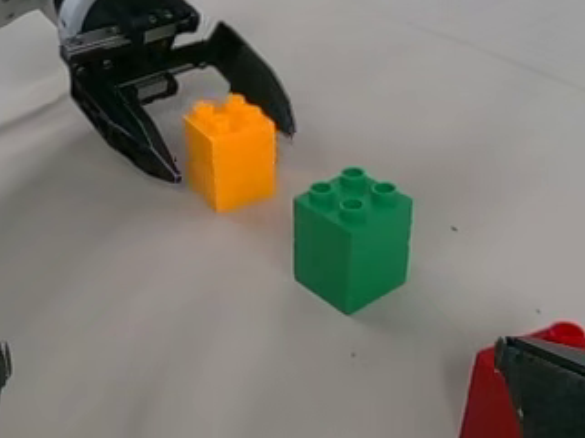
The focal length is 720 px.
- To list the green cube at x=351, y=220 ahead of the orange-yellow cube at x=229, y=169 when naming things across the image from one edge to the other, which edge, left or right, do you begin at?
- Right
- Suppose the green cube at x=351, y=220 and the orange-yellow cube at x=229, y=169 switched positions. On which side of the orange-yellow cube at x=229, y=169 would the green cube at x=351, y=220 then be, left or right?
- Left
